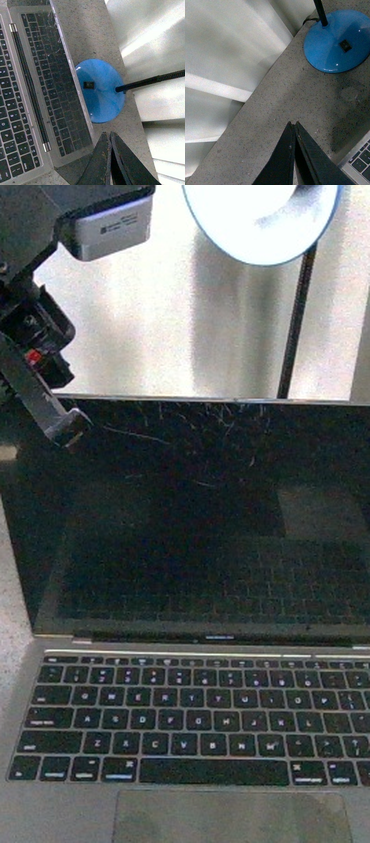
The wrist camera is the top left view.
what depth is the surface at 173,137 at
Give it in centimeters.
36.7
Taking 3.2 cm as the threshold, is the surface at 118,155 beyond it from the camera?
yes
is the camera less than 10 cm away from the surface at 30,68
no
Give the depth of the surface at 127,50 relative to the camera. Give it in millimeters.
427
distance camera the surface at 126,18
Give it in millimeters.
447
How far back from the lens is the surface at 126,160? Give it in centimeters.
7.3
